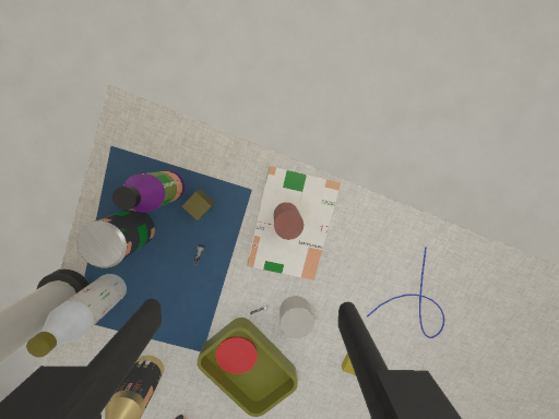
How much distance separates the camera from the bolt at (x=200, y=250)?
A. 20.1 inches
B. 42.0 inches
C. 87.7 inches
A
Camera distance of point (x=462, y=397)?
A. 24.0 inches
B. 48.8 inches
A
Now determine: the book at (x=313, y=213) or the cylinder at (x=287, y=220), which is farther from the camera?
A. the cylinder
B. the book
B
